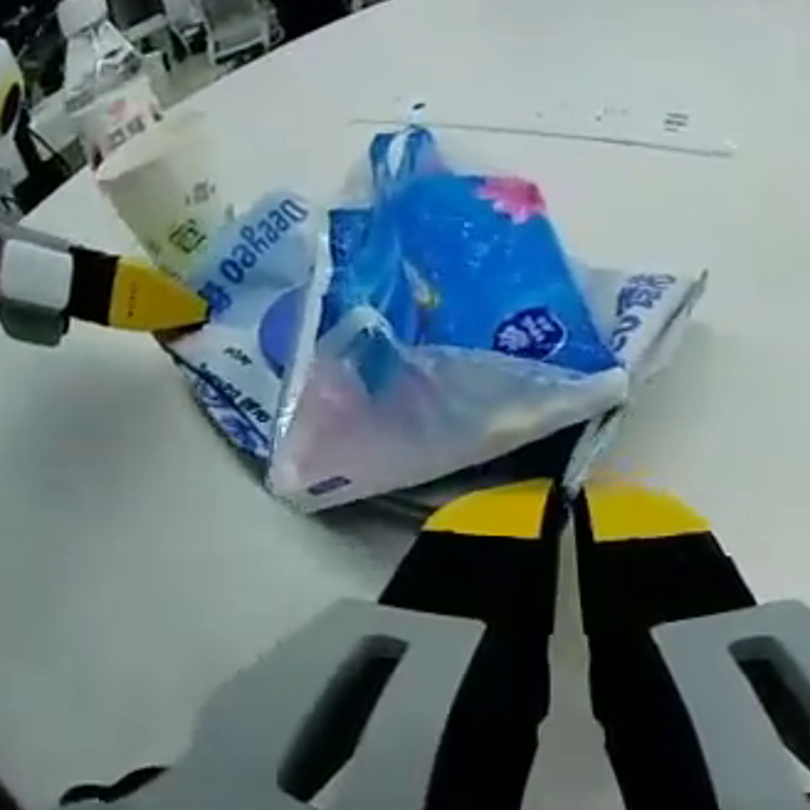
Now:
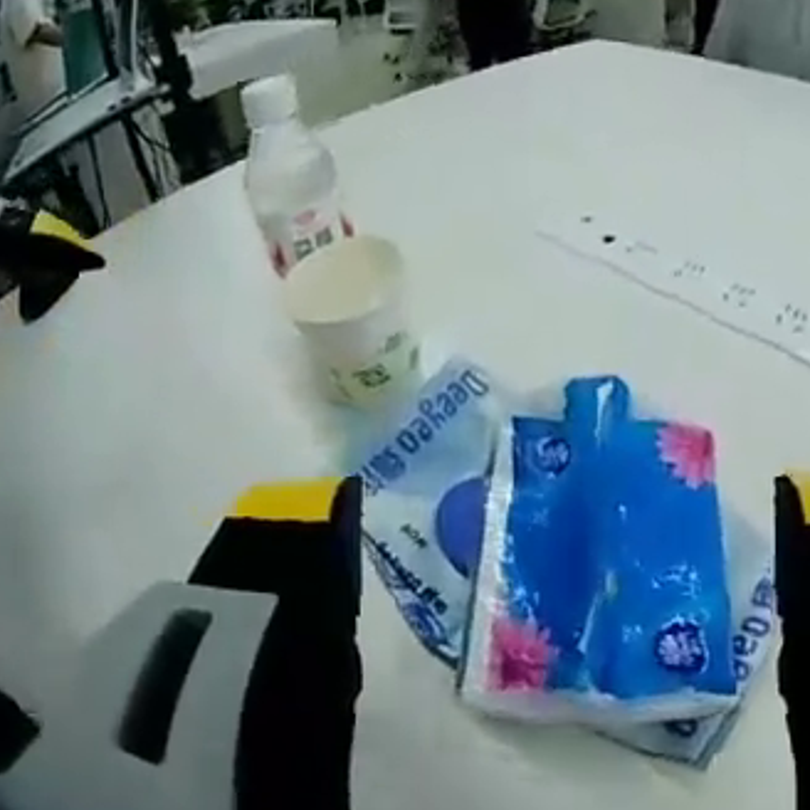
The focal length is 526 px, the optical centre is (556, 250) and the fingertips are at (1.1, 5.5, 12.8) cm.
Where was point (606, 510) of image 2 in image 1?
[413, 225]
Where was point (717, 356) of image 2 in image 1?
[540, 155]
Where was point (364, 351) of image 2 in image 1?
[174, 207]
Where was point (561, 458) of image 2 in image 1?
[371, 223]
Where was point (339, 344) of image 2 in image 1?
[151, 207]
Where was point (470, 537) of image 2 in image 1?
[290, 337]
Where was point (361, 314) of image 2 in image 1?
[163, 154]
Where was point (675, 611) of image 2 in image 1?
[516, 304]
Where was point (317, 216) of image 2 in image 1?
[127, 104]
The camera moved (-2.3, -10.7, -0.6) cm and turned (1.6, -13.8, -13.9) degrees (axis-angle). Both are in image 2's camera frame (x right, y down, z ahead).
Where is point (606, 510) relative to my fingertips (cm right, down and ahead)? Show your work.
Same point in image 1: (413, 225)
Lens distortion: too large to triangulate
Depth by eye: about 19.3 cm
Right of the camera: about 2.0 cm
Down from the camera: about 10.5 cm
Offset = (right, down, depth) - fingertips = (2.0, 10.5, 19.3) - (1.1, 5.5, 12.8) = (0.9, 5.0, 6.5) cm
Between the fingers? no
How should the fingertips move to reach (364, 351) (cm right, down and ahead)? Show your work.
Same point in image 1: (174, 207)
Lens distortion: too large to triangulate
Depth by eye: about 24.8 cm
Right of the camera: about -9.7 cm
Down from the camera: about 5.1 cm
Offset = (right, down, depth) - fingertips = (-9.7, 5.1, 24.8) - (1.1, 5.5, 12.8) = (-10.8, -0.4, 12.0) cm
Between the fingers? no
